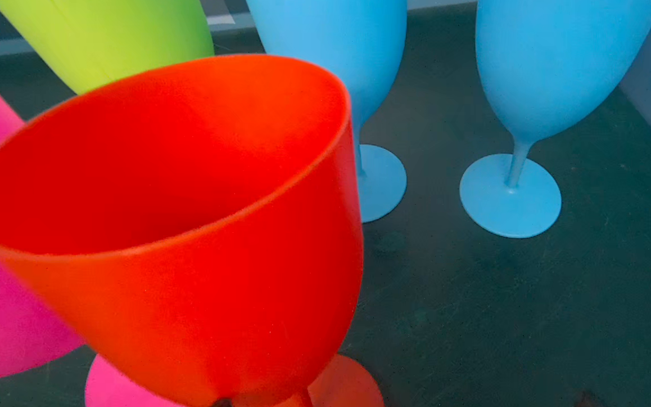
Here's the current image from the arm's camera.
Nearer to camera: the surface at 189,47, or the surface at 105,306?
The surface at 105,306, it seems.
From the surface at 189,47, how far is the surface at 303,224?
I'd say 17.0 centimeters.
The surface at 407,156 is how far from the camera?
Looks like 31.0 centimeters.
